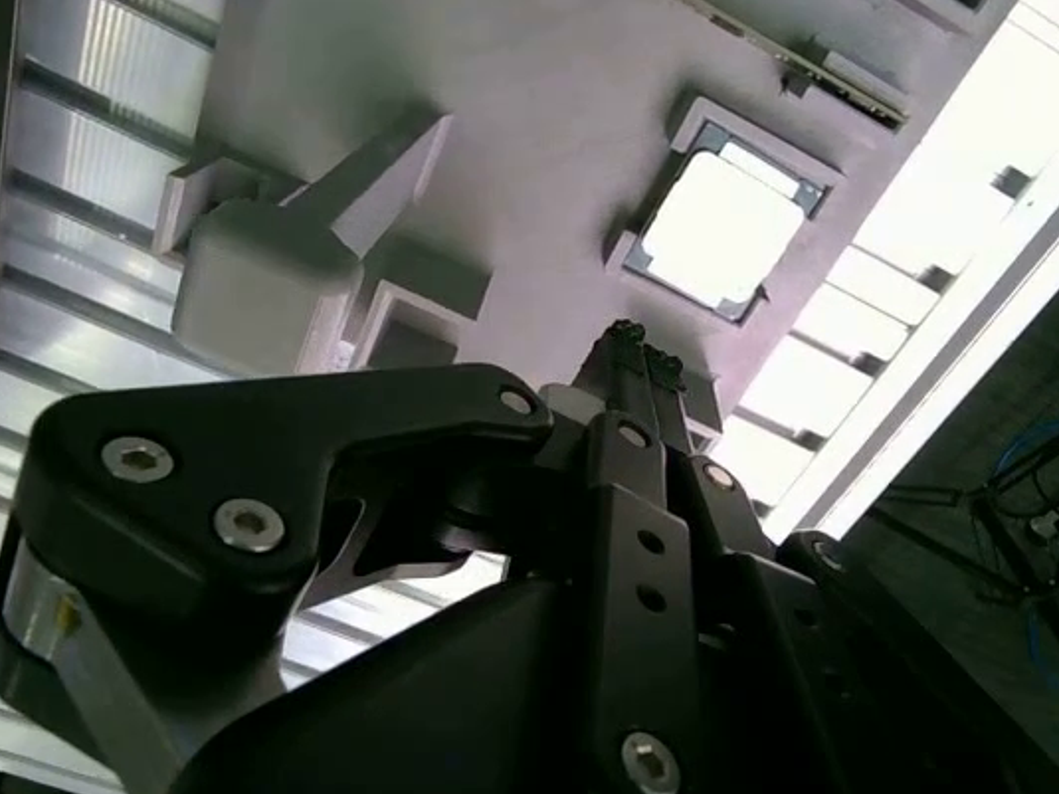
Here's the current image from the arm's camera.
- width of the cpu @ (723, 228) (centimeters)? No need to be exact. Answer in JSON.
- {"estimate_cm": 4}
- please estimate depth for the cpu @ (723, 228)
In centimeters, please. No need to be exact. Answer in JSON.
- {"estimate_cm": 26}
